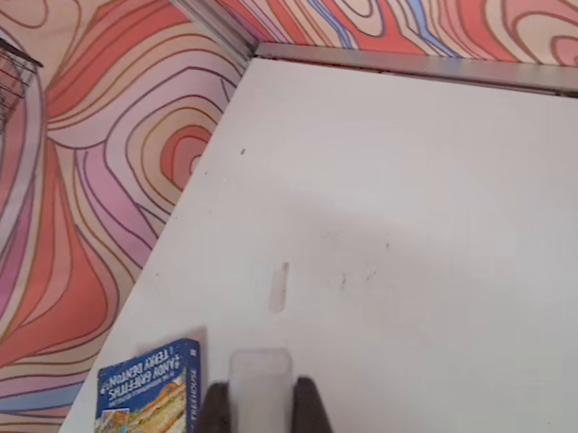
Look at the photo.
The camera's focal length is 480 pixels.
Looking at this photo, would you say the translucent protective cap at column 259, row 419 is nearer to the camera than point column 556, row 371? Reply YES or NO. YES.
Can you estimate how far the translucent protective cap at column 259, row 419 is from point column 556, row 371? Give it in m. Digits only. 0.326
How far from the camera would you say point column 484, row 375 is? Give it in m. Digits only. 0.374
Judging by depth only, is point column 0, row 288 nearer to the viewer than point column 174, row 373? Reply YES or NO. NO.
